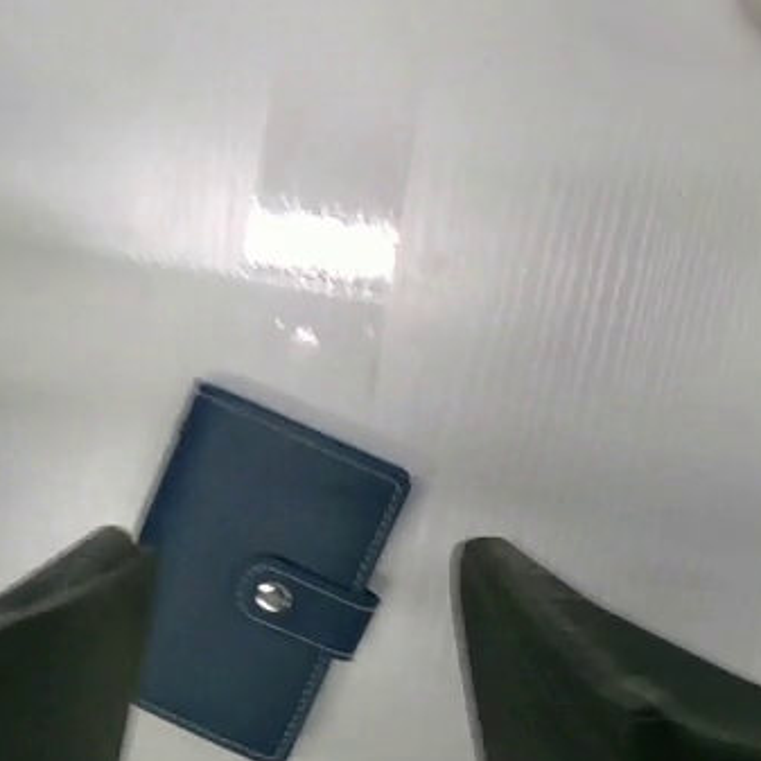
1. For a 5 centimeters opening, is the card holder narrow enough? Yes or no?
no
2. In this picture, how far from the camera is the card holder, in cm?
about 26.9 centimeters
